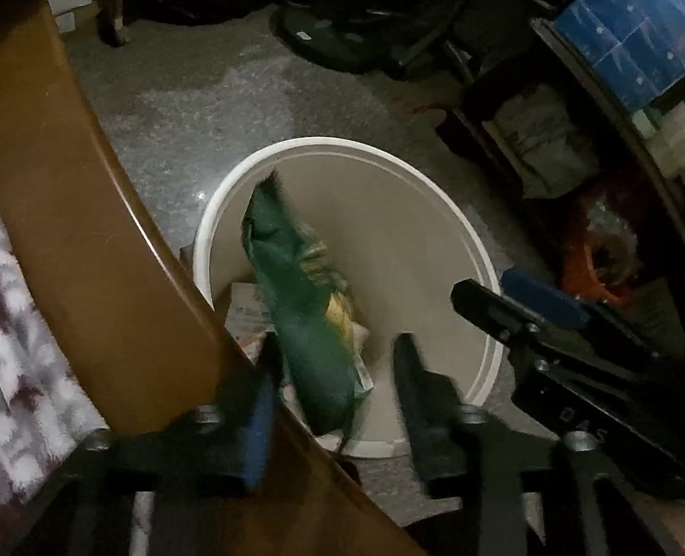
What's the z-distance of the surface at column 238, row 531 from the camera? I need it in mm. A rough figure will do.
Roughly 121 mm
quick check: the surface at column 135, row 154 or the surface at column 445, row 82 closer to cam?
The surface at column 135, row 154
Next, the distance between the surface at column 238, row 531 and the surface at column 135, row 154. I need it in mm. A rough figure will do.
Roughly 695 mm
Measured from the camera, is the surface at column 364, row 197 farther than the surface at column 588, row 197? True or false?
False
